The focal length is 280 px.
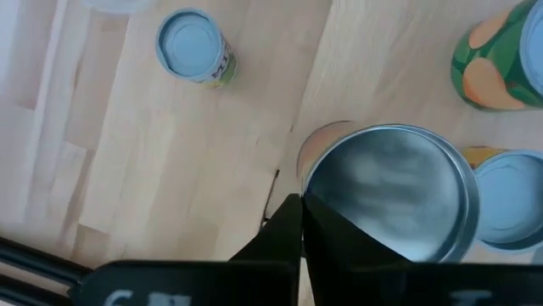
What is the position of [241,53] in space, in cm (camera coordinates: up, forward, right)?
(12.6, 33.8, -4.0)

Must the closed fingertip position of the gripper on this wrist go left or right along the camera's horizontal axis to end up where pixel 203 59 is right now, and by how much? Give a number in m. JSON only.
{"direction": "left", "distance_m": 0.078}

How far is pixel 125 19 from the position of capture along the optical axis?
337 mm

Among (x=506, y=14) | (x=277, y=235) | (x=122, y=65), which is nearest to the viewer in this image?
(x=277, y=235)

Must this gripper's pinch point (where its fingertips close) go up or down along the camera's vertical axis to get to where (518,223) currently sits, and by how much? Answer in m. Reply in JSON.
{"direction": "down", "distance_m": 0.025}

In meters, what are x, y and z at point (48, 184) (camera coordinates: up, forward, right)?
(-0.038, 0.366, -0.304)

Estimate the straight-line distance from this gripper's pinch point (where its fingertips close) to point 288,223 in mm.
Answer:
33

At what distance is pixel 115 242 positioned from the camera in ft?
1.225

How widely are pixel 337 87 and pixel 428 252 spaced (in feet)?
0.407

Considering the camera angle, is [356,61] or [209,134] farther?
[209,134]

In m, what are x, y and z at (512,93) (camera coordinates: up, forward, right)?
(0.034, 0.150, 0.132)

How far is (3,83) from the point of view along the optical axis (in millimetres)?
351

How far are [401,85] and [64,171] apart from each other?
0.413 metres

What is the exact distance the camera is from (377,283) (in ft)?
0.144

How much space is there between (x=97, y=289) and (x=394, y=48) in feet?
0.687

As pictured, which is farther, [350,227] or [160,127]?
[160,127]

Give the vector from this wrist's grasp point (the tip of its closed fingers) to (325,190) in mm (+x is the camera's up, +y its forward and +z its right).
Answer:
(5, 3, 11)

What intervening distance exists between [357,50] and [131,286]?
0.196 m

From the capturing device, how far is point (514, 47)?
5.47 inches

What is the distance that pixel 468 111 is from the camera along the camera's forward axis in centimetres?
19.4

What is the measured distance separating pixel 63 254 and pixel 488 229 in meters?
0.487

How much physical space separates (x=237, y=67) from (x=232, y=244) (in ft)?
0.754

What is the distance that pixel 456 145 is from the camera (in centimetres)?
19.7

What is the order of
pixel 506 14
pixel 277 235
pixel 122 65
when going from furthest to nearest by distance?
1. pixel 122 65
2. pixel 506 14
3. pixel 277 235

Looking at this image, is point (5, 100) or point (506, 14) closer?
point (506, 14)

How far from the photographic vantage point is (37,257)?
37.1cm

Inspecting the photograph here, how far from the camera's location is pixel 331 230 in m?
0.073
